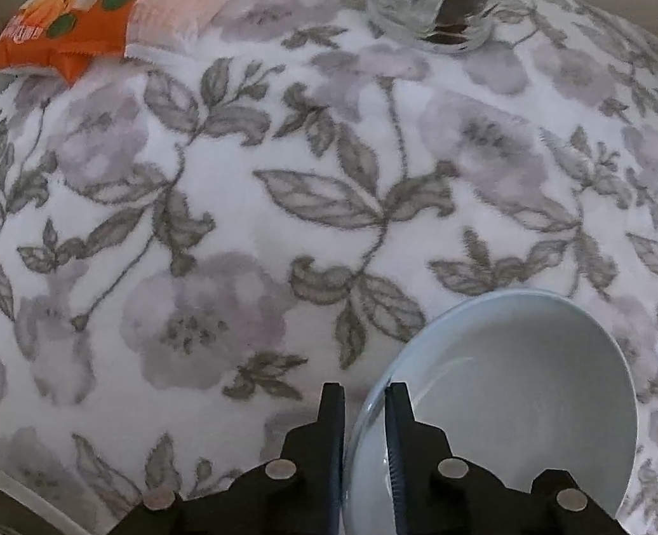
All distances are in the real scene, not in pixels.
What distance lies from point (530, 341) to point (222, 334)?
0.122 m

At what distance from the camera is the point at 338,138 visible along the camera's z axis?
0.184 m

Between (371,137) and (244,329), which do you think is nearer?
(244,329)

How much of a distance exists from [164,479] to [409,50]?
0.257 meters

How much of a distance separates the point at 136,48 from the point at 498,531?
0.252 meters

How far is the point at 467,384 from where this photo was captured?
5.17 inches

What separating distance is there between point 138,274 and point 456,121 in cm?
17.5

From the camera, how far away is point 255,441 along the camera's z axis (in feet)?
0.489

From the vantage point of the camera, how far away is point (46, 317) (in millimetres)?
156

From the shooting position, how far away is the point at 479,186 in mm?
181

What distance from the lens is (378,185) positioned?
7.03 inches

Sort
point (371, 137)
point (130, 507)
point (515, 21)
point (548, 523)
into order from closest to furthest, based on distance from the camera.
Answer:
point (548, 523) → point (130, 507) → point (371, 137) → point (515, 21)

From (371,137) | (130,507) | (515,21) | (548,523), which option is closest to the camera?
(548,523)

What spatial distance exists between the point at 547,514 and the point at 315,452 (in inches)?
2.11

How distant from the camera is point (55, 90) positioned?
7.39 inches

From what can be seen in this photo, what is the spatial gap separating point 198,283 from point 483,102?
17.5 centimetres

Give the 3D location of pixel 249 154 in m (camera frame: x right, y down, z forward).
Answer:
(-0.038, -0.054, 0.180)

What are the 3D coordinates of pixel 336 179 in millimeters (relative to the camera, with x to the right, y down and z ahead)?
(3, -41, 178)

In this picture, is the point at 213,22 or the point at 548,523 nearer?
the point at 548,523

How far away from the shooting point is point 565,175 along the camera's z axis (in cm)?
18.6

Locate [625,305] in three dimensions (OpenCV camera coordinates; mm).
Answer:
(164, 18, 170)

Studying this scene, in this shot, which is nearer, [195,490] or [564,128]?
[195,490]

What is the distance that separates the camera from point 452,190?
180 mm
